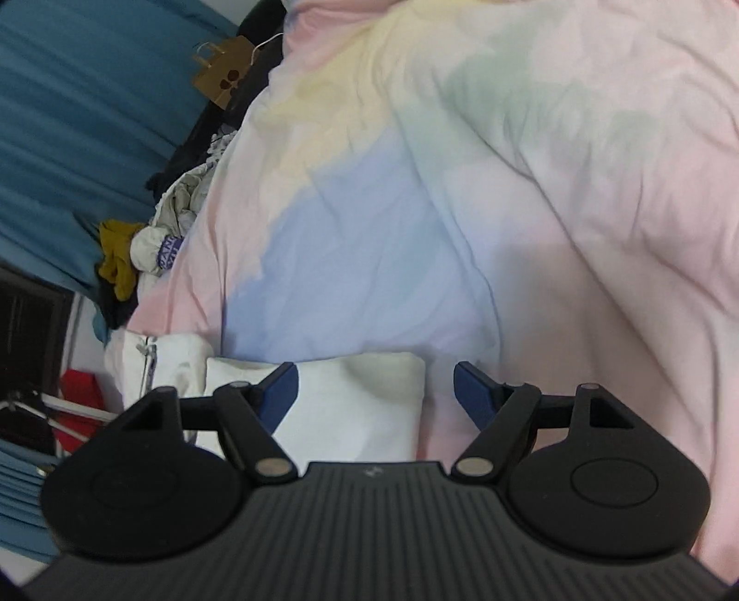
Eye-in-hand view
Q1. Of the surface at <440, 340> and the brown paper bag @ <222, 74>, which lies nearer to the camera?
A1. I'd say the surface at <440, 340>.

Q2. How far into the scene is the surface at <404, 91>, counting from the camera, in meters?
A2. 0.259 m from the camera.

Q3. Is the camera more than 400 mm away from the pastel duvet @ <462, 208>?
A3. No.

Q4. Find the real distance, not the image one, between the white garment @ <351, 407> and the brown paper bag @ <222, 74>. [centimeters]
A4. Best guess: 145.0 cm.

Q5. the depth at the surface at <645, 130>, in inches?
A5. Maybe 4.5 in.

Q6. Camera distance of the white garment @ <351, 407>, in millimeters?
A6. Estimated at 198 mm.

